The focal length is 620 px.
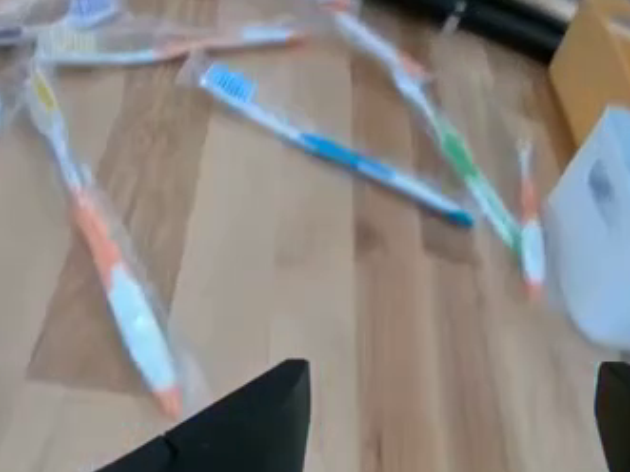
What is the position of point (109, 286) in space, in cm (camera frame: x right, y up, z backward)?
(-8.5, -2.2, -27.2)

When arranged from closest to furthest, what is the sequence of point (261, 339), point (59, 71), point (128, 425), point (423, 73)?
point (128, 425), point (261, 339), point (59, 71), point (423, 73)

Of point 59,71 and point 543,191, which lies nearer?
point 59,71

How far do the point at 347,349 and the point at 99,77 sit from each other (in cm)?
20.3

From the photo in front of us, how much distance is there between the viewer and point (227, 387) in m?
0.262

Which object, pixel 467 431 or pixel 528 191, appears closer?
pixel 467 431

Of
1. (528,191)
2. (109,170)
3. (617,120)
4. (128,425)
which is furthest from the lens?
(528,191)

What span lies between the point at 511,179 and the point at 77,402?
32.1cm

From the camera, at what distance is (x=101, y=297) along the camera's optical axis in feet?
0.892

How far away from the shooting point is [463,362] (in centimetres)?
31.2

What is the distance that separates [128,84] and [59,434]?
20.5 cm

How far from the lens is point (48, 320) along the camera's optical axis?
0.844ft

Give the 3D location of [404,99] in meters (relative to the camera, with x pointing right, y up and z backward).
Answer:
(0.066, 0.099, -0.454)

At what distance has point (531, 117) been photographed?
0.508 meters

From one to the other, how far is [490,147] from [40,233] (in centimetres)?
30.8

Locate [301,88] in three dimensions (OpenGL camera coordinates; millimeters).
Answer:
(-7, 96, -418)

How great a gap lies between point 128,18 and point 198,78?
61mm

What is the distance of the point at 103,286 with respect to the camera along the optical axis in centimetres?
27.4

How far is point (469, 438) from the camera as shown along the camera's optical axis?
0.282 metres

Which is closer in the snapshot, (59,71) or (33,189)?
(33,189)

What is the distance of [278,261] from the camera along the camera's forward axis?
0.316 meters

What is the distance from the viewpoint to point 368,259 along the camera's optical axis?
33.7cm

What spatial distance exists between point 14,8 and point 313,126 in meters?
0.172
